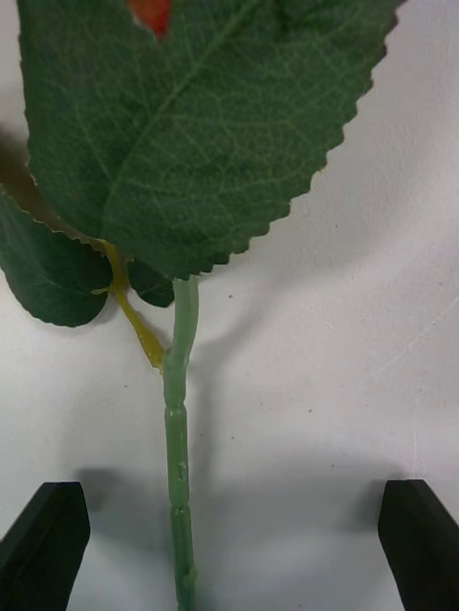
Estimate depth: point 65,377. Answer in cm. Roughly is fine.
10 cm.
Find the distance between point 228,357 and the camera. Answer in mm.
93 mm.
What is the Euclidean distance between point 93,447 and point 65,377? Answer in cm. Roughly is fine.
2 cm.
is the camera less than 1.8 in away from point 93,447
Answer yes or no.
No.
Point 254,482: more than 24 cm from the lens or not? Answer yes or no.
No.
